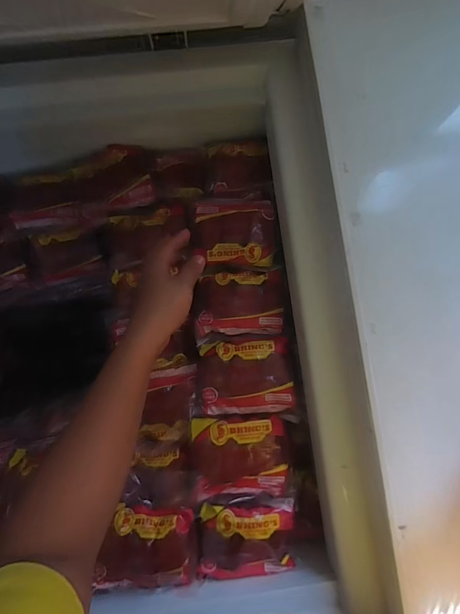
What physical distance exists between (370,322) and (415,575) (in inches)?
9.68

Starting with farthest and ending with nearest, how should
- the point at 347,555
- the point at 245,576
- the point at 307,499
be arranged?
the point at 307,499
the point at 245,576
the point at 347,555

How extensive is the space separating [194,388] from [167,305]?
0.170m

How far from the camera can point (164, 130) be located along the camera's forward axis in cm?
59.6

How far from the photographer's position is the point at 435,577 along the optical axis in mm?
327

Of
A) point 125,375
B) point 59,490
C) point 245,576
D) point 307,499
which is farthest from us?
point 307,499

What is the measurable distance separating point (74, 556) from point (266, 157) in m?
0.517

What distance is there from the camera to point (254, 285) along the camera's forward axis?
1.548 ft

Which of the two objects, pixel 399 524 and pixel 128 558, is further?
pixel 128 558

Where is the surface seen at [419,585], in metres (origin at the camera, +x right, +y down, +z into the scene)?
(0.182, 0.268, 0.322)

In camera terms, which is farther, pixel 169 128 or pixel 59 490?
pixel 169 128

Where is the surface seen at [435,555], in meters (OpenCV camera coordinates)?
(0.204, 0.247, 0.333)

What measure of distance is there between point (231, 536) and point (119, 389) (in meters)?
0.240

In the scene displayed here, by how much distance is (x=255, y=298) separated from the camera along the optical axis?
0.468 meters

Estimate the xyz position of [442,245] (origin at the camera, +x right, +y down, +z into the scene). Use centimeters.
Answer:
(26.2, -7.6, 41.3)

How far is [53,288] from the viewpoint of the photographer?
62.6cm

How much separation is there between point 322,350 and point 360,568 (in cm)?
24.0

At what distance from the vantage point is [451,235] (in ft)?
1.362

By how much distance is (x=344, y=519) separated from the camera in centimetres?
38.5

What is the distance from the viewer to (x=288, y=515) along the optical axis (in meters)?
0.417

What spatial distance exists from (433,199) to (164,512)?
21.43 inches

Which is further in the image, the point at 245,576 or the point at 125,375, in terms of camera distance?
the point at 245,576

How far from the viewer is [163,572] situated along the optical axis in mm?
400
